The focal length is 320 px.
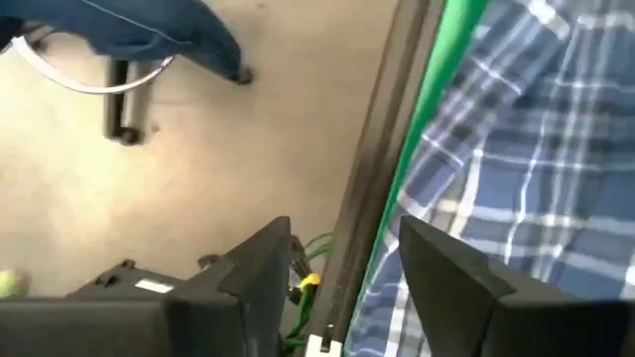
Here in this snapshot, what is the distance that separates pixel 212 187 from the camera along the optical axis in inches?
40.53

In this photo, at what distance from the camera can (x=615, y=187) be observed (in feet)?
0.521

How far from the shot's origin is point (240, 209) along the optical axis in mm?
1030

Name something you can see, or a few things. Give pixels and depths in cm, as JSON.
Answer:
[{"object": "shirt", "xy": [516, 170], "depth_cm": 16.6}]

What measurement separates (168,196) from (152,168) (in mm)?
106

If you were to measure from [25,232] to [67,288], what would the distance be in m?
0.232

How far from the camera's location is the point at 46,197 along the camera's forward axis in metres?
1.050

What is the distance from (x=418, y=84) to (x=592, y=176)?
102 millimetres

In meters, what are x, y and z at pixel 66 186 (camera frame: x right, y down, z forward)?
(-0.823, 0.027, 1.046)

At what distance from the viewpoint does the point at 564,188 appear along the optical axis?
166mm

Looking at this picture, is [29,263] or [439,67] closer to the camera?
[439,67]

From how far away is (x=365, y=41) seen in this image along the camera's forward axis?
0.947m

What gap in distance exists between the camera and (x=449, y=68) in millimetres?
162

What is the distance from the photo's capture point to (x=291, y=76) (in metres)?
0.975

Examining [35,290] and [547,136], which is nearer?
[547,136]

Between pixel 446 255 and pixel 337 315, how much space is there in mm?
123

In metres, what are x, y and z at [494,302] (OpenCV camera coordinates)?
(0.034, 0.024, 0.061)

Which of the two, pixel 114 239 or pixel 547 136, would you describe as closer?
pixel 547 136
